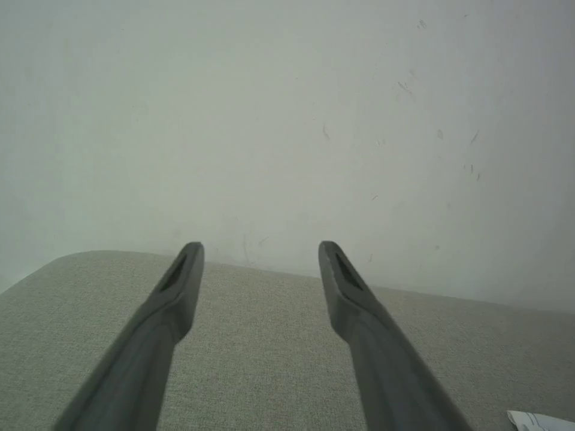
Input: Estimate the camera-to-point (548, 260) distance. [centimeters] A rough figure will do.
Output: 63 cm
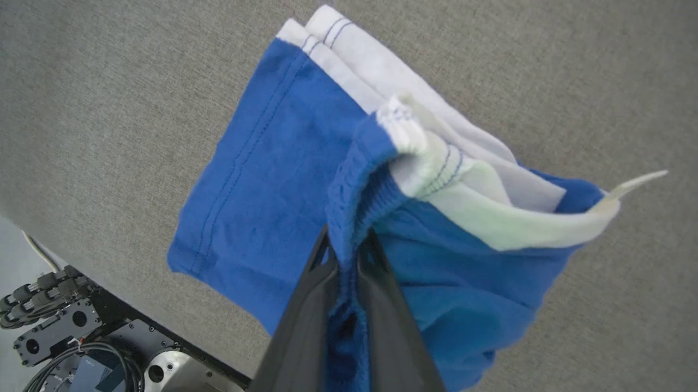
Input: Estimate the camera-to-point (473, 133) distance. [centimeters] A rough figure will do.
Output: 14 cm
